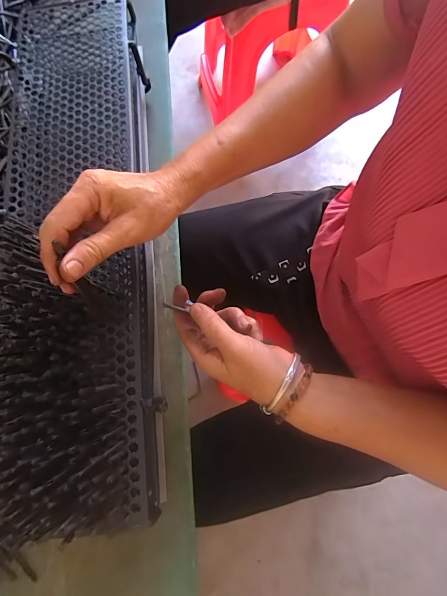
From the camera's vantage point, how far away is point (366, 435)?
26.8cm

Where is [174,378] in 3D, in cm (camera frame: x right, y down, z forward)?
(-5.8, 9.3, 37.9)

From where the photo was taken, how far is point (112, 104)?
36.9cm

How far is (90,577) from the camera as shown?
33.8 cm

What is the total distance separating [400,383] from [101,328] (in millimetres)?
294

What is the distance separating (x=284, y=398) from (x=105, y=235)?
190 millimetres

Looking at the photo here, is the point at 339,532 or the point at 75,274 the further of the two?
the point at 339,532

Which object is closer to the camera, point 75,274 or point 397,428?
point 75,274

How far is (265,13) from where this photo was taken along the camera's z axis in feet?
2.41

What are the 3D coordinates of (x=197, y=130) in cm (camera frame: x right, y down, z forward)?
(-9.6, -62.2, 118.0)

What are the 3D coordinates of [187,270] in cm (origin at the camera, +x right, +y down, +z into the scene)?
(-5.1, -3.8, 45.3)

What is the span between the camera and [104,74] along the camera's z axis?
0.38 meters

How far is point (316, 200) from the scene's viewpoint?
456mm

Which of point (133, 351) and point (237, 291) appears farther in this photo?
point (237, 291)

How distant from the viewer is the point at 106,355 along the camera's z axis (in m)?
0.30

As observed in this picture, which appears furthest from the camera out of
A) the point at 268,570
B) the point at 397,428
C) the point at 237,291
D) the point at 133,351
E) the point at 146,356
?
the point at 268,570

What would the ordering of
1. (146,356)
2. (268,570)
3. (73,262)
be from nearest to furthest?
(73,262), (146,356), (268,570)

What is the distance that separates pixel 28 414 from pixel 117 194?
0.628ft

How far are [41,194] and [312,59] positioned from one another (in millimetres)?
303

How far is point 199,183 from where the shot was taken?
28.0 centimetres

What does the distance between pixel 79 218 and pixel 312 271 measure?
0.935 ft

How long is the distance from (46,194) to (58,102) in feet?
0.40

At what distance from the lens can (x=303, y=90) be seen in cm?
29.2
